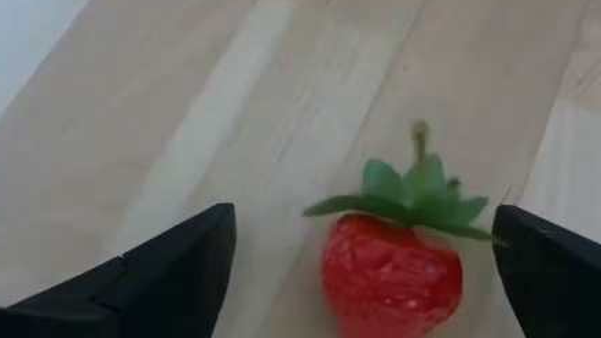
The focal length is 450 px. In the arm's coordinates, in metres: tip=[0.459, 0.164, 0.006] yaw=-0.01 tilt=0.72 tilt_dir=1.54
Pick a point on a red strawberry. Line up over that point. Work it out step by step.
Red strawberry: at (391, 283)
Spot straight below the gripper: (360, 227)
Error right in the image ≈ 0.004 m
Error up in the image ≈ -0.014 m
Image right, in the arm's axes = (cos(yaw), sin(yaw)) = (cos(-0.01), sin(-0.01)) = (1.000, -0.010)
Image up, in the arm's axes = (-sin(yaw), cos(yaw)) = (0.010, 1.000)
Move = error right · image right + error up · image up = 0.004 · (1.000, -0.010) + (-0.014) · (0.010, 1.000) = (0.004, -0.014) m
New position = tip + move = (0.459, 0.164) + (0.004, -0.014) = (0.463, 0.150) m
Length of the move = √(0.004² + (-0.014)²) = 0.015 m
Lined up already (within 0.02 m)? 0.015 < 0.02, so yes
